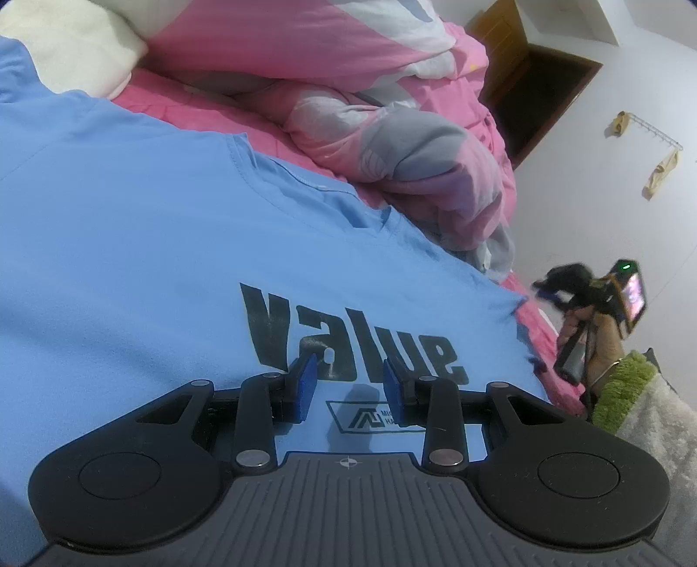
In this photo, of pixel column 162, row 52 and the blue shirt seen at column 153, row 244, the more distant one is pixel column 162, row 52.
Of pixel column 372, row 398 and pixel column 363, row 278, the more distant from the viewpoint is pixel column 363, row 278.
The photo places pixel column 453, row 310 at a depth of 32 cm.
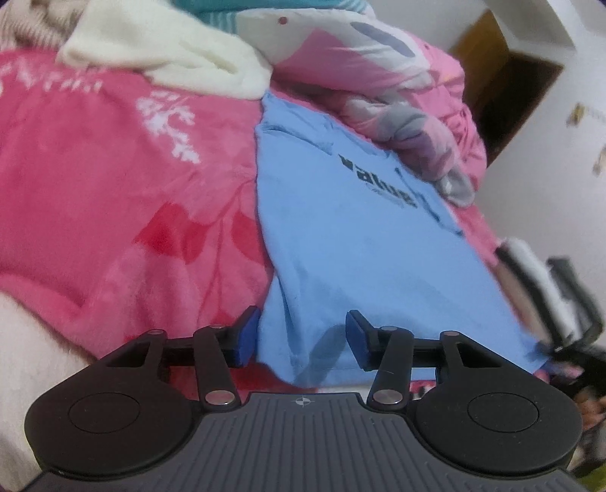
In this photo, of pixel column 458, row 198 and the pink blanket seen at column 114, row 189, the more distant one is pixel column 458, row 198.
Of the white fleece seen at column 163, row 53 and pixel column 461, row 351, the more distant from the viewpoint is the white fleece seen at column 163, row 53.
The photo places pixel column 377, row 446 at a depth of 5 cm.
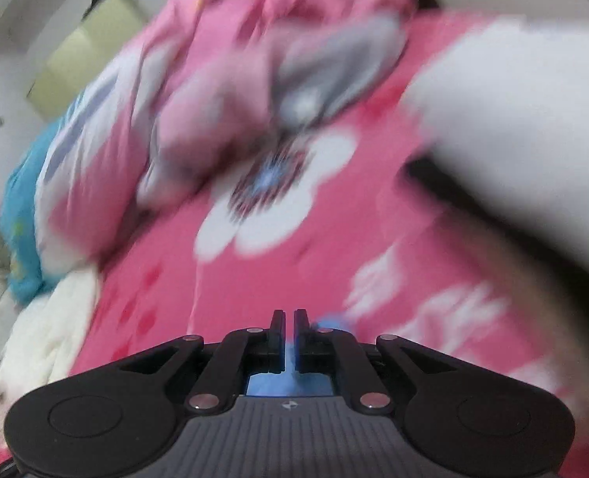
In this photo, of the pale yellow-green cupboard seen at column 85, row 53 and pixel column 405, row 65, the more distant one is the pale yellow-green cupboard seen at column 85, row 53.
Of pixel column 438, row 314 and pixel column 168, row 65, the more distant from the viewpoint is pixel column 168, row 65.
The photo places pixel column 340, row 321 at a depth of 17 cm.
